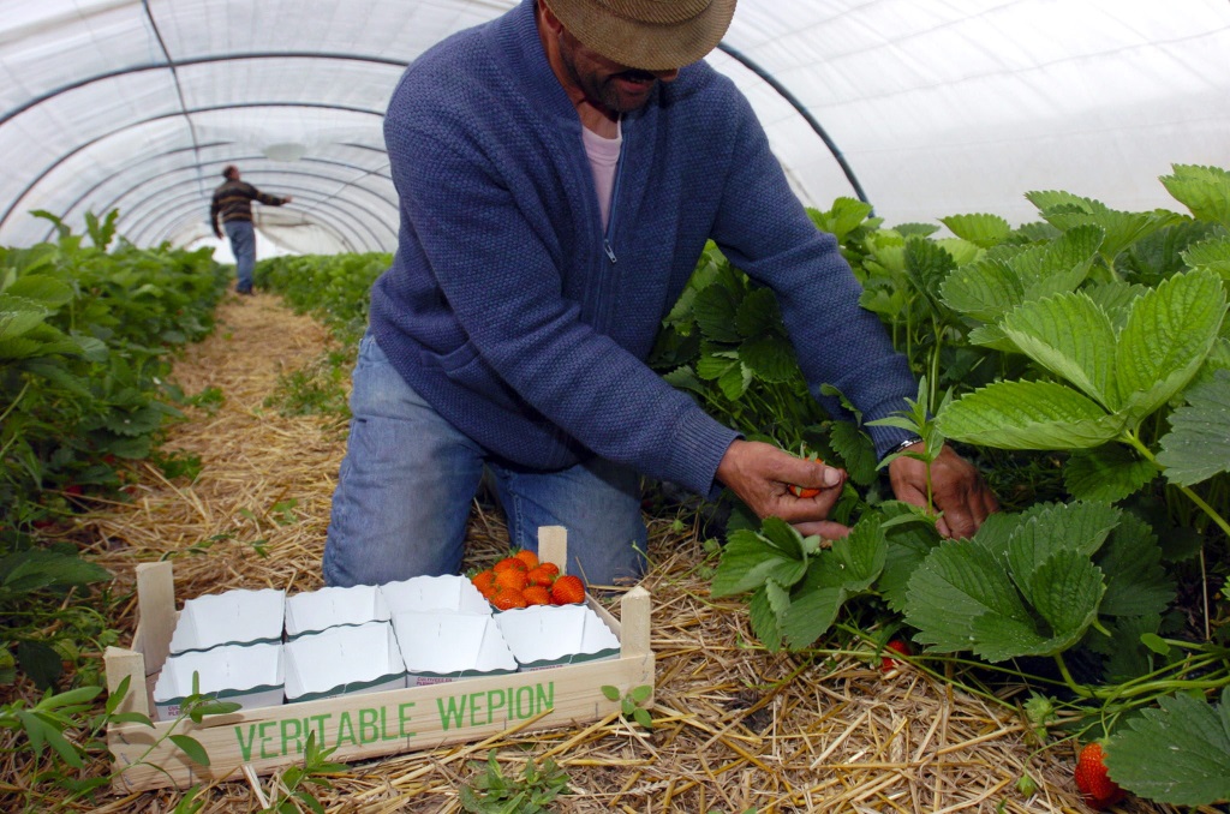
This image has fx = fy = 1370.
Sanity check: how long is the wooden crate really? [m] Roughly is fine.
0.5 m
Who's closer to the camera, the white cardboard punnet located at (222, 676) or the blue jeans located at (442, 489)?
the white cardboard punnet
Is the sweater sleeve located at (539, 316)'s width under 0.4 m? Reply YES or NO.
YES
